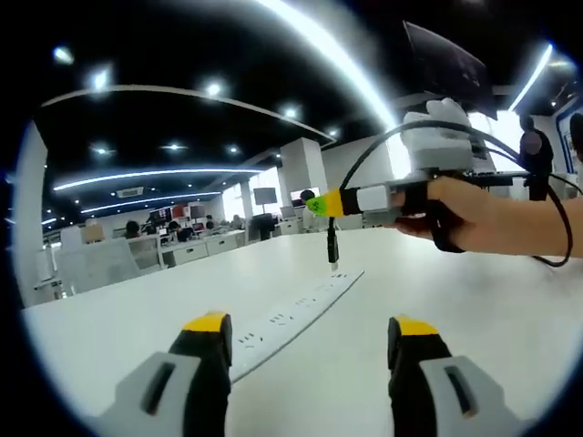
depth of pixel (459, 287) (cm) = 16.7
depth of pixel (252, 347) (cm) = 14.8
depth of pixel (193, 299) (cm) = 27.1
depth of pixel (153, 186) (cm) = 453.6
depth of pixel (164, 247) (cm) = 182.9
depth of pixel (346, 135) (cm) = 472.9
